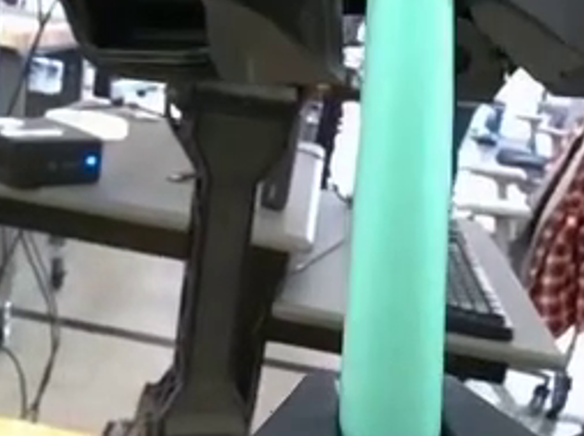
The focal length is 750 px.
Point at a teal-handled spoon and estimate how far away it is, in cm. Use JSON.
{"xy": [395, 254], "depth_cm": 8.6}
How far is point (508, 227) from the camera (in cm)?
260.8
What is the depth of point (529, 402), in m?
2.772
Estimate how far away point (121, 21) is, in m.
0.189
